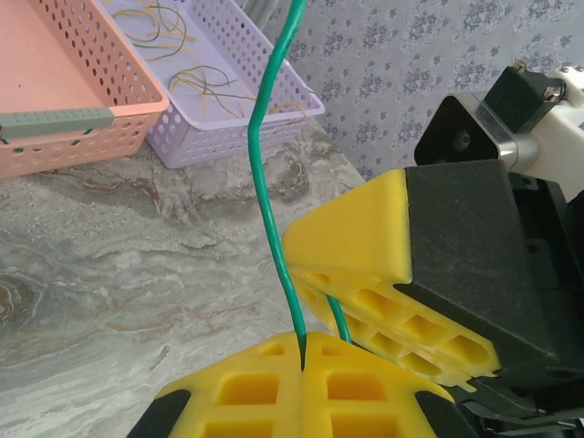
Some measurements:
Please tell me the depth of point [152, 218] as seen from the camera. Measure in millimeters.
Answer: about 360 mm
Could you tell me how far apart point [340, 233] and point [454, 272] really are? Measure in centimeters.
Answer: about 2.9 cm
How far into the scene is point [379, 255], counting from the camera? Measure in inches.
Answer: about 3.3 in
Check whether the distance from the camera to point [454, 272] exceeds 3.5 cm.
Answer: yes
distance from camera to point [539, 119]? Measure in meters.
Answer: about 0.136 m
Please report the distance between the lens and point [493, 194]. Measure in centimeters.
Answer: about 9.6 cm
